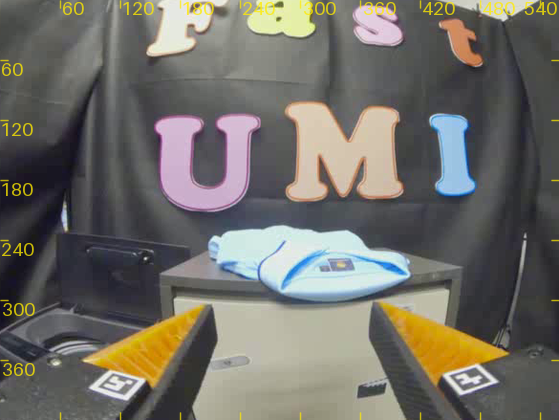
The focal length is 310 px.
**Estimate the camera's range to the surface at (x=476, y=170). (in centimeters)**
85.9 cm

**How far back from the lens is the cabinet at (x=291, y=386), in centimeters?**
34.4 cm

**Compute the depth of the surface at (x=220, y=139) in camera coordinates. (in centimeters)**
82.5 cm

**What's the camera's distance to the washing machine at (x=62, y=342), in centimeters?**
51.4 cm

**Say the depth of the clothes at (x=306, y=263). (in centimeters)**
34.1 cm

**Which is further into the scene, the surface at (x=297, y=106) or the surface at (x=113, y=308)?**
the surface at (x=297, y=106)

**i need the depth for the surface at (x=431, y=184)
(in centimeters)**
84.4 cm

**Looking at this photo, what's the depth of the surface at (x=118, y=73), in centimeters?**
79.0 cm

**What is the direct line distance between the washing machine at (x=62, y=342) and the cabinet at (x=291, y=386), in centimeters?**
53.7 cm

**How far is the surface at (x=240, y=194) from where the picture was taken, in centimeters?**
82.5 cm

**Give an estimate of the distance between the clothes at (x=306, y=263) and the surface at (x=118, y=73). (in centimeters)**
88.3 cm

